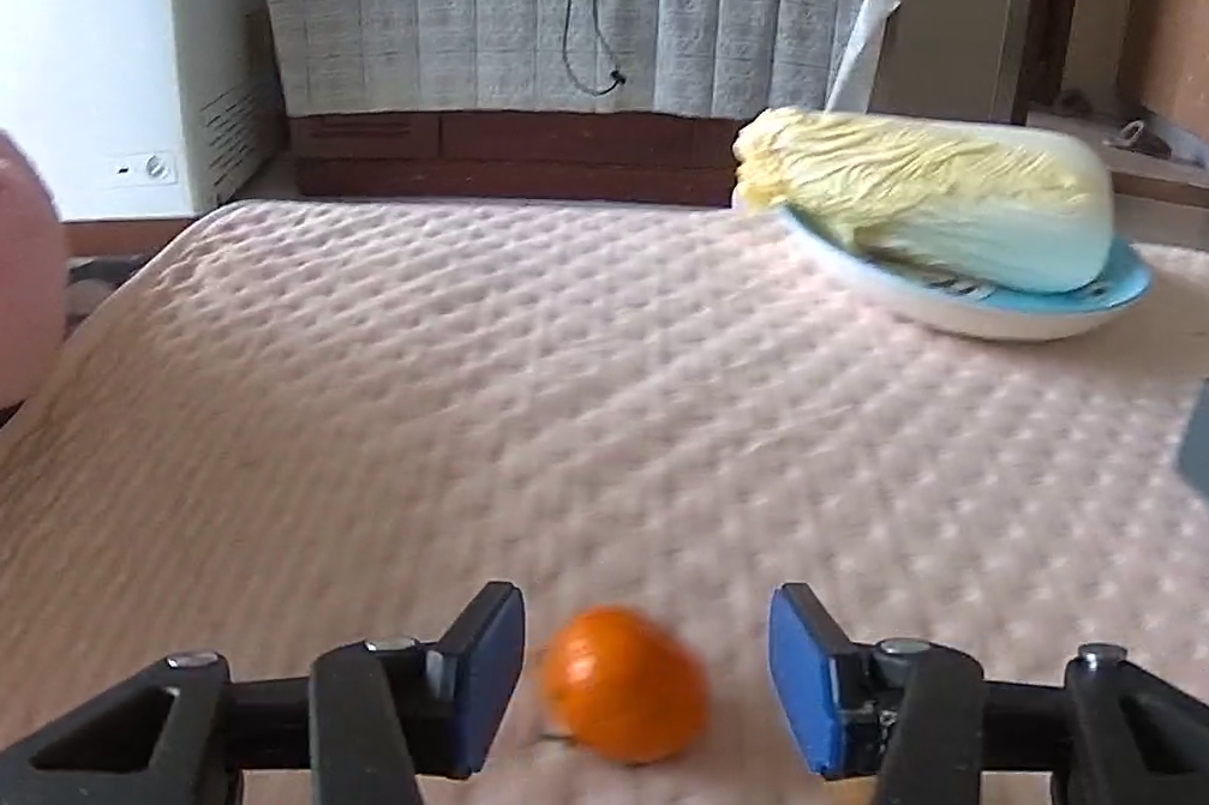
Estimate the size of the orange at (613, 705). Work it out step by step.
True size ~ 3.4 cm
Endpoints: (584, 749), (665, 628)
Size in the image = sqrt((665 - 584)**2 + (749 - 628)**2) = 146 px
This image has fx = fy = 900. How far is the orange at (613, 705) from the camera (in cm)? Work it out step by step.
Distance from the camera = focal length * true size / size in the image = 900 * 3.4 / 146 = 21.0 cm
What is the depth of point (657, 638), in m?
0.204
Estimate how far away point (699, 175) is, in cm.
175.4
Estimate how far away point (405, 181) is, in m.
1.761
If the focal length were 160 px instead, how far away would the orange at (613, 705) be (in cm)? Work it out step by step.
Distance from the camera = focal length * true size / size in the image = 160 * 3.4 / 146 = 3.7 cm
